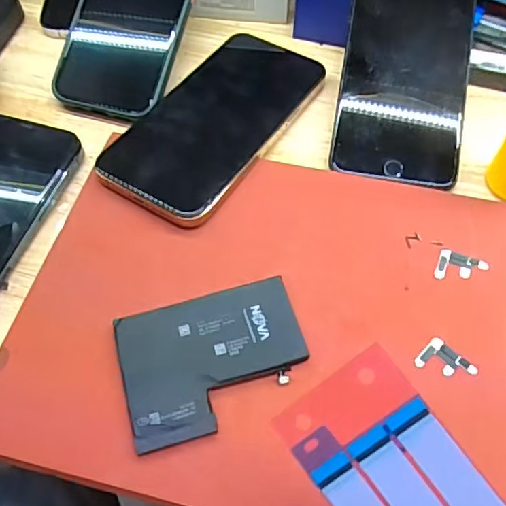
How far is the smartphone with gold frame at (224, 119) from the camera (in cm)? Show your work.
Endpoints: (282, 47), (138, 204)
Actual size ≈ 13.3 cm
Apparent size = sqrt((282 - 138)^2 + (204 - 47)^2) = 213 px
Focal length ≈ 530 px
Distance = focal length * actual size / apparent size = 530 * 13.3 / 213 = 33.1 cm
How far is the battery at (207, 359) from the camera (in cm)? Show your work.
Endpoints: (124, 388), (304, 339)
Actual size ≈ 9.0 cm
Apparent size = sqrt((304 - 124)^2 + (388 - 339)^2) = 187 px
Distance = focal length * actual size / apparent size = 530 * 9.0 / 187 = 25.5 cm
